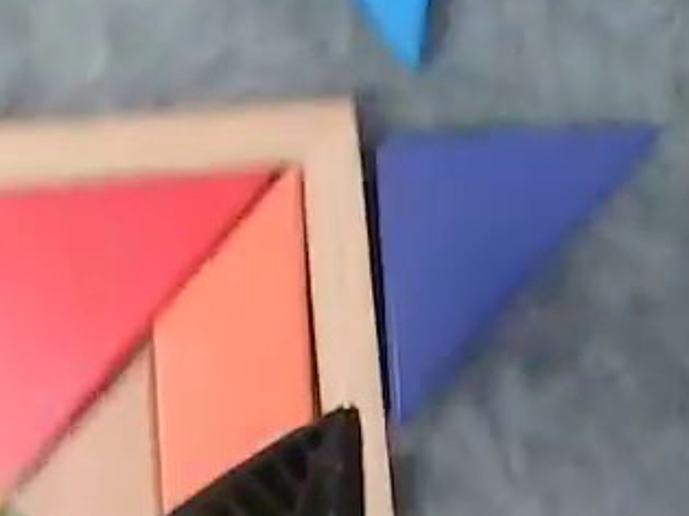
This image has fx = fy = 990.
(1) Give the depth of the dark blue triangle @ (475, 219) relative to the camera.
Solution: 164 mm
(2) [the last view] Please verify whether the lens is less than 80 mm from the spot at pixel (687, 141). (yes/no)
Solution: No
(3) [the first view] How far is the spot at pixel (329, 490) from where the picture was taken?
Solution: 112 mm
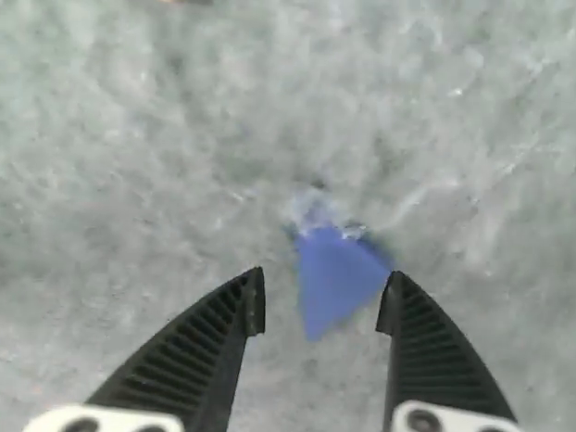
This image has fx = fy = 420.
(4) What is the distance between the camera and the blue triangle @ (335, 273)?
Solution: 164 mm
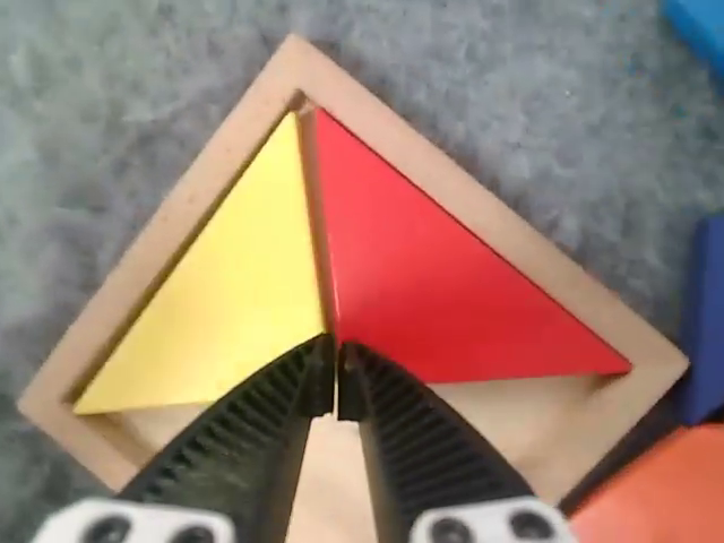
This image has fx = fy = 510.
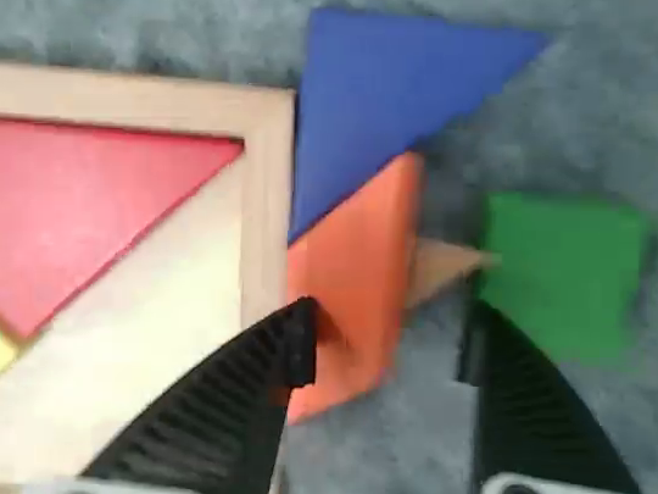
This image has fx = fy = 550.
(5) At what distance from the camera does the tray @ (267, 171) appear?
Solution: 114 mm
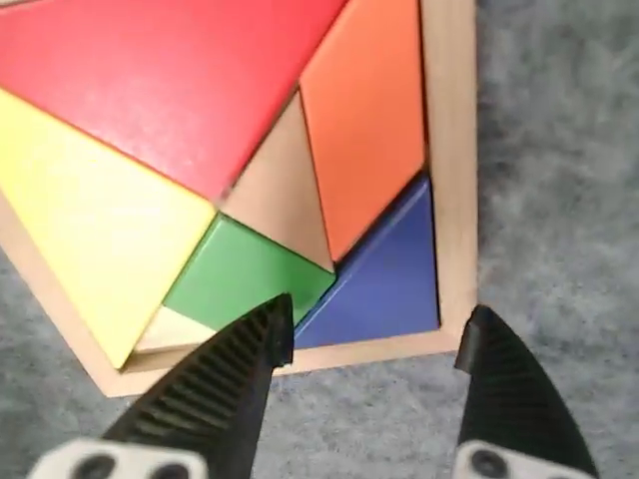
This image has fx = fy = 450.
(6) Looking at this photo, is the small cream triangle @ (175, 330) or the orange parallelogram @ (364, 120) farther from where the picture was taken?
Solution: The small cream triangle
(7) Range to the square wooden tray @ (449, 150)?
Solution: 103 mm
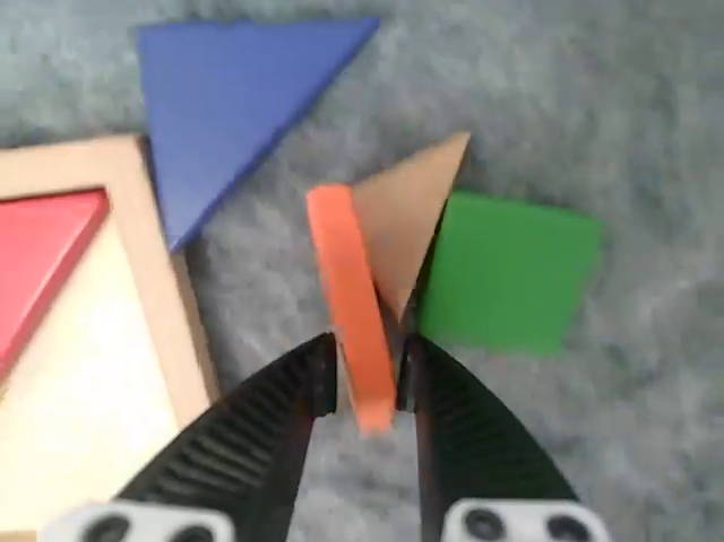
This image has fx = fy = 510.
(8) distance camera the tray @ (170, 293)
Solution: 119 mm
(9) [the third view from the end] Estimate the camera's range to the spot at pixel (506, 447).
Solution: 86 mm
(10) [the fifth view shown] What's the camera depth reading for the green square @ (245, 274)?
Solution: 120 mm
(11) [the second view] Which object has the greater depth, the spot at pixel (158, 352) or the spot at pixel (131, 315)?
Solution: The spot at pixel (131, 315)
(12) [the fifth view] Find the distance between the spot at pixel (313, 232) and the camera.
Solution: 113 mm
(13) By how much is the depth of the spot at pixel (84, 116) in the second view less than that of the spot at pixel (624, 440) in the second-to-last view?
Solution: 26 mm
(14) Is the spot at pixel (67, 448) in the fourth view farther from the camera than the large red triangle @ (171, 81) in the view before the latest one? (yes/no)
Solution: Yes
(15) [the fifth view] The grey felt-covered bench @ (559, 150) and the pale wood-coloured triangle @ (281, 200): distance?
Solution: 69 mm
